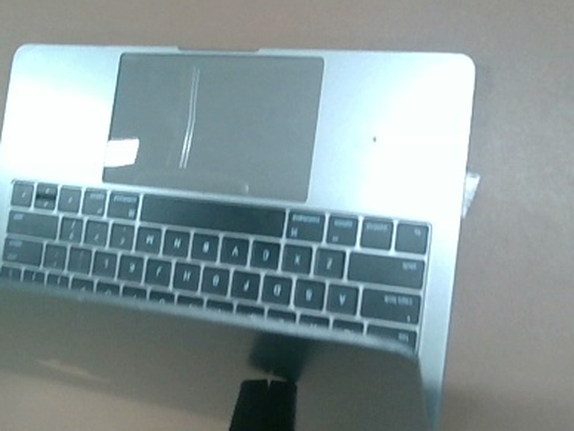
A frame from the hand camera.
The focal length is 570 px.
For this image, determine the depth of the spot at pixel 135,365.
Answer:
0.194 m
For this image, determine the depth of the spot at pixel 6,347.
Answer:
0.225 m
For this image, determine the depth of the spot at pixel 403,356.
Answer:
0.125 m
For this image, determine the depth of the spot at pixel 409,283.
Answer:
0.298 m
